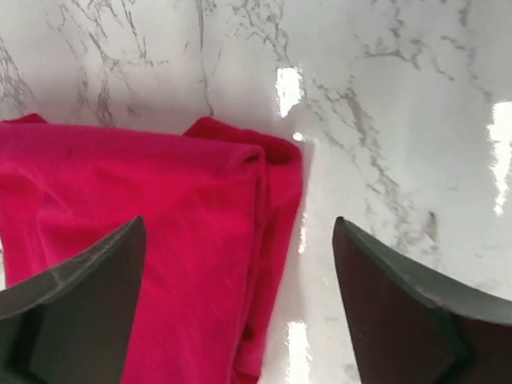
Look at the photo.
**How much further along its pointing direction must the tool tip go to reach the level of the cloth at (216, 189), in cm? Answer in a sentence.**
The remaining forward travel before the fingers are even with the cloth is 4.2 cm.

**quick check: the cloth left or right of the tool tip
Answer in a sentence.**
In the photo, the cloth is found to the left of the gripper.

